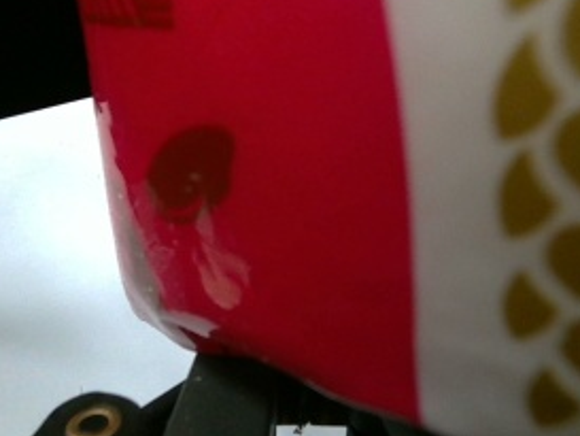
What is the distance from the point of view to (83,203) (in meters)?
0.263

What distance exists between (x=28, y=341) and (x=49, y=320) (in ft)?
0.042

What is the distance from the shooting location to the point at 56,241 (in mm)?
235

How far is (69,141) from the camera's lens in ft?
1.049

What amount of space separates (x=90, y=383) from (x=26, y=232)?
0.111 meters

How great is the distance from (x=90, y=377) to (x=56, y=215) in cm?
11.6

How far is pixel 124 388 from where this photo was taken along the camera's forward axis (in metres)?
0.171

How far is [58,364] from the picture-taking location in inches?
6.98

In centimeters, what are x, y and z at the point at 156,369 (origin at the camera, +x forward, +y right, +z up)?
(17.8, -5.3, -6.0)

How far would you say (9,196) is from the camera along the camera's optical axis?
0.872ft

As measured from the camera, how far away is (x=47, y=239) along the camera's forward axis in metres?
0.237

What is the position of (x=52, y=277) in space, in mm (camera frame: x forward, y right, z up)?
(215, -117, -29)

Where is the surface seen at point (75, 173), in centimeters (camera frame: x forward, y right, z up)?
(28.7, -13.9, 2.9)

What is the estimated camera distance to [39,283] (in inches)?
8.32

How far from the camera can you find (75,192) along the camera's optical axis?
0.887 feet
